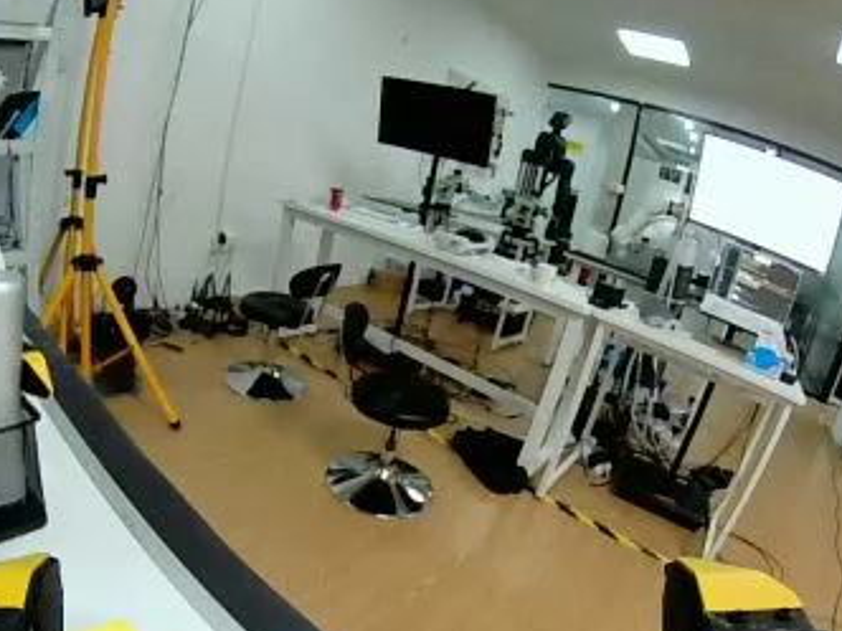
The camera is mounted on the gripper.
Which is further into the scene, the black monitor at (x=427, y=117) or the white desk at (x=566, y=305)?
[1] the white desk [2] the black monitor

[2] the black monitor

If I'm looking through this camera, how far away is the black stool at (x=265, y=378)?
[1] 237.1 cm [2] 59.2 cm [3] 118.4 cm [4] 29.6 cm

[1] 237.1 cm

